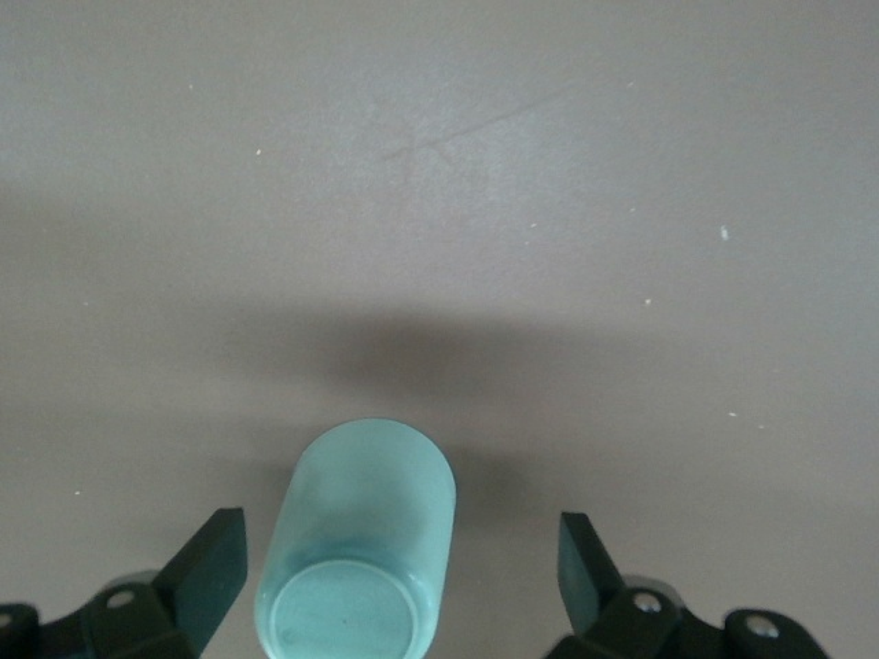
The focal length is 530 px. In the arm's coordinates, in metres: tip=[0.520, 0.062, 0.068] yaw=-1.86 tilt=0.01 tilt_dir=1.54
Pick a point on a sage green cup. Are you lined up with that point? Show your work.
Sage green cup: at (360, 541)
Where the gripper would land: (407, 525)
Offset right in the image ~ -0.013 m
Offset up in the image ~ 0.001 m
Image right, in the arm's axes = (cos(yaw), sin(yaw)) = (cos(-1.86), sin(-1.86)) = (-0.285, -0.958)
Image up, in the arm's axes = (-sin(yaw), cos(yaw)) = (0.958, -0.285)
Move = offset right * image right + offset up * image up = -0.013 * (-0.285, -0.958) + 0.001 * (0.958, -0.285) = (0.005, 0.012) m
Goal = tip + move = (0.520, 0.062) + (0.005, 0.012) = (0.525, 0.074) m
Distance to move = sqrt(0.005**2 + 0.012**2) = 0.013 m
Lined up (within 0.02 m)? 0.013 < 0.02, so yes
